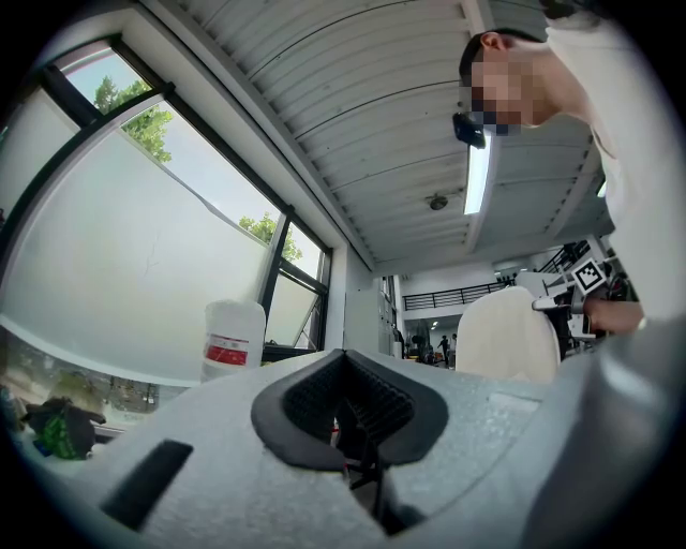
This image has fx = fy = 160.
distance from camera to the point at x=426, y=216 ... 2.10 meters
shallower of the point at x=414, y=231 and the point at x=467, y=207 ... the point at x=467, y=207
depth of the point at x=401, y=186 ... 1.72 meters
the point at x=347, y=313 range from camera ... 1.89 meters
depth of the point at x=222, y=261 ... 1.02 meters
distance from camera to the point at x=392, y=343 ... 2.16 meters
d(the point at x=414, y=231, the point at x=401, y=186) ... 0.90 meters
